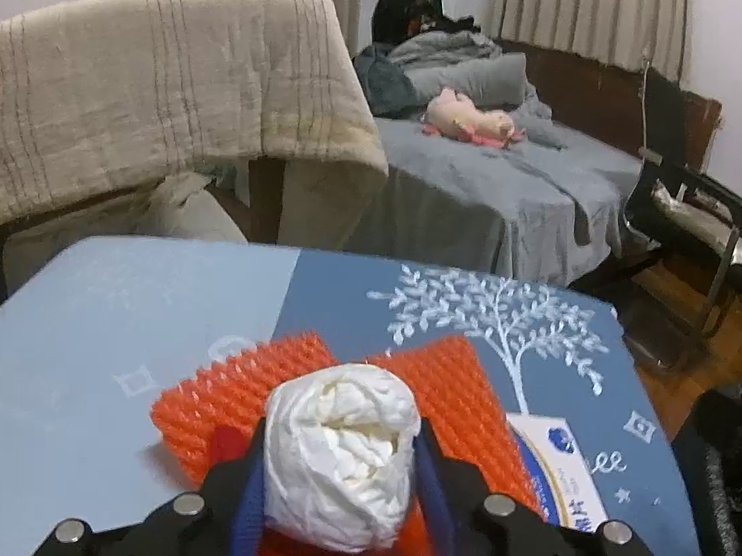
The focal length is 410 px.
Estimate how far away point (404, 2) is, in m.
2.169
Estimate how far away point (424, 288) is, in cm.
33.6
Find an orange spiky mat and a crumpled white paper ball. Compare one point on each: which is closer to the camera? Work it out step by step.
Orange spiky mat: pixel (236, 400), depth ≈ 18.6 cm
Crumpled white paper ball: pixel (345, 460), depth ≈ 9.6 cm
Compare the depths: 9.6 < 18.6
Closer to the camera: crumpled white paper ball
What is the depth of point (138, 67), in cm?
37.2
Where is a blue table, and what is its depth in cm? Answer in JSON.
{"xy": [31, 400], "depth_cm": 21.0}
